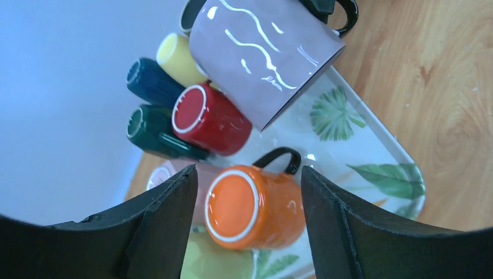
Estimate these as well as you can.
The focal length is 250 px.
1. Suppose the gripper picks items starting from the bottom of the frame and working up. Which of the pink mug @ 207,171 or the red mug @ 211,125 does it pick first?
the pink mug
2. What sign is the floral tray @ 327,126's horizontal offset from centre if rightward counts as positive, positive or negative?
positive
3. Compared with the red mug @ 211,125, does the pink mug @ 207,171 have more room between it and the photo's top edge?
yes
